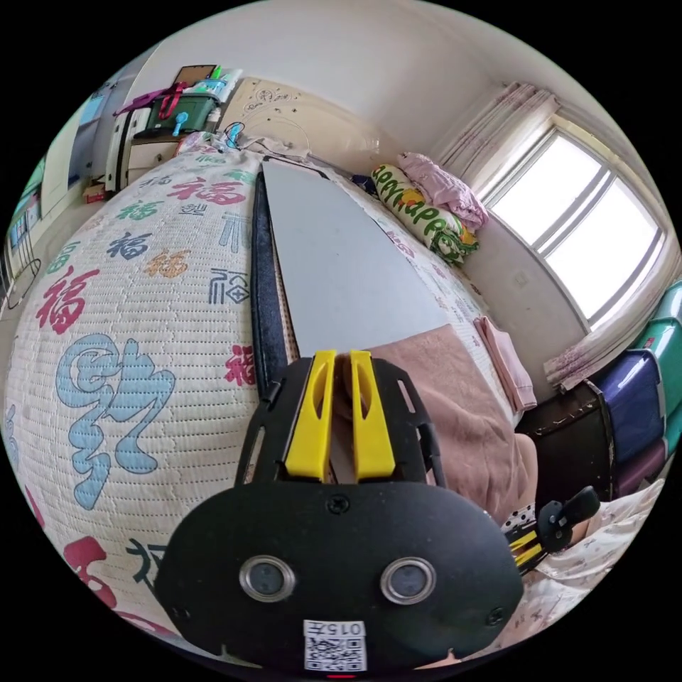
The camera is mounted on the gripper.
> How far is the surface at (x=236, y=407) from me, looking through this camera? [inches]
Looks like 7.7 inches.
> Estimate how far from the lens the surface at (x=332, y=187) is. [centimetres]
Estimated at 91.0 centimetres.
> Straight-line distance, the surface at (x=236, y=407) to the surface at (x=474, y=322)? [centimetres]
Looks like 97.2 centimetres.
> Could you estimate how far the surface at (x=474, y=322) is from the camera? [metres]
Close to 0.811 metres.
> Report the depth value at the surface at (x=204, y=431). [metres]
Maybe 0.165 metres.
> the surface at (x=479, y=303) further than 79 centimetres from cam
Yes
